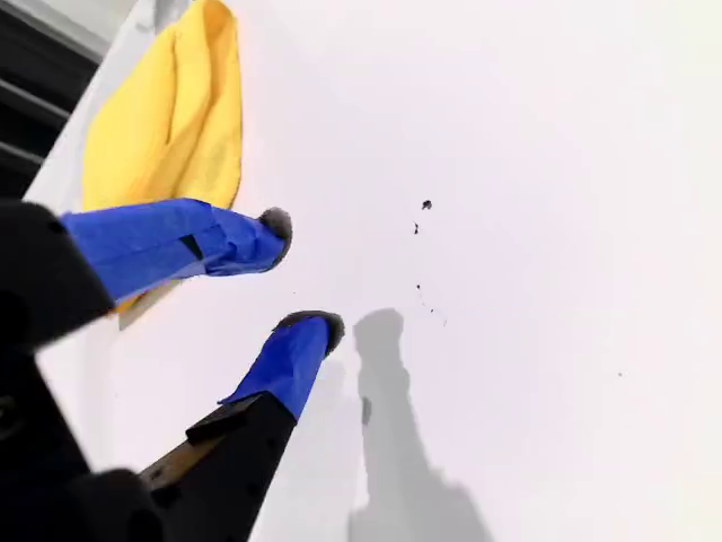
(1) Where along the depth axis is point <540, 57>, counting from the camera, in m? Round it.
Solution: Depth: 0.15 m.
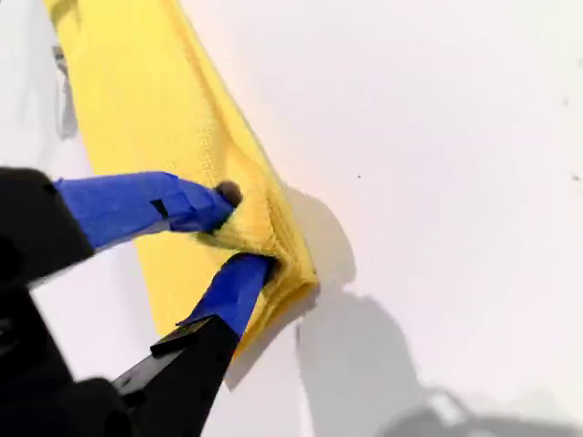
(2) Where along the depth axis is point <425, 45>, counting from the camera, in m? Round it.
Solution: Depth: 0.14 m.
